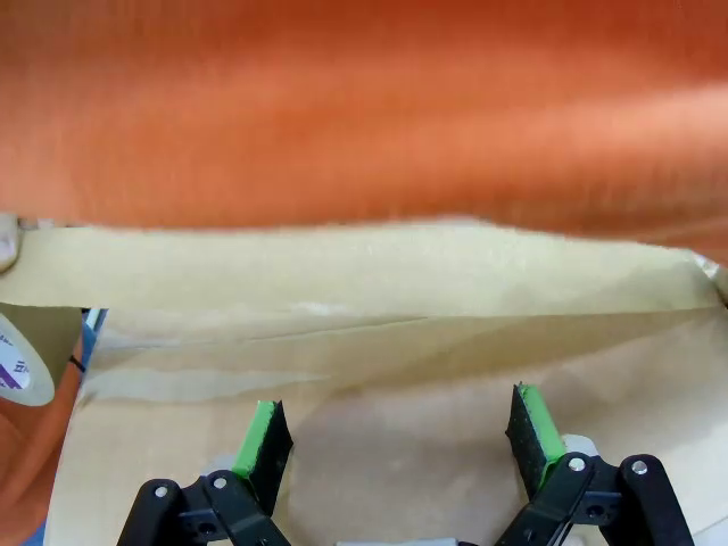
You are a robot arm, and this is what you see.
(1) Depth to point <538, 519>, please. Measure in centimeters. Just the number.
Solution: 7.4
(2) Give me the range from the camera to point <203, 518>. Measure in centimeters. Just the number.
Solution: 8.7
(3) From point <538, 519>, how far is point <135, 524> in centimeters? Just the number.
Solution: 9.5
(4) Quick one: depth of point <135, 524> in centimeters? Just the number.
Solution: 7.8
